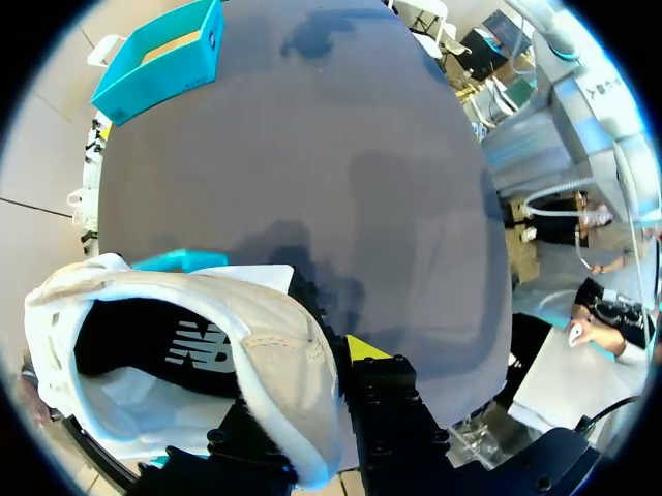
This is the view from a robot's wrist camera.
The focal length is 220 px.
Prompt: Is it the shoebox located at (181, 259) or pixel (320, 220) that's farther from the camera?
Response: pixel (320, 220)

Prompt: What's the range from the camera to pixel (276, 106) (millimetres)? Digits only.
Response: 354

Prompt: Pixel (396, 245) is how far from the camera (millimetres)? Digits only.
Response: 383

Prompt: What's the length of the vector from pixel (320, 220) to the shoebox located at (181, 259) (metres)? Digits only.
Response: 0.228

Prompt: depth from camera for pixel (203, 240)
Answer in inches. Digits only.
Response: 12.9

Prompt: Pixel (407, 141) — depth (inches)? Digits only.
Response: 15.6

